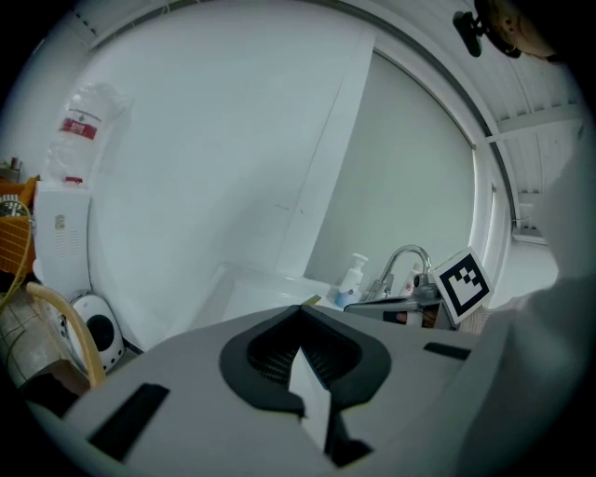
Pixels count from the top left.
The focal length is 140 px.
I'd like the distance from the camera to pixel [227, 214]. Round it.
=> 0.39 meters.
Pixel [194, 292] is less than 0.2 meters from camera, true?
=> No.
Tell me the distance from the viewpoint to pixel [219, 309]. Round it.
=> 0.24 meters.
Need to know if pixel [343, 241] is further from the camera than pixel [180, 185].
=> Yes.
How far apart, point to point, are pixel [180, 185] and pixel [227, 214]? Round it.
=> 0.20 meters.
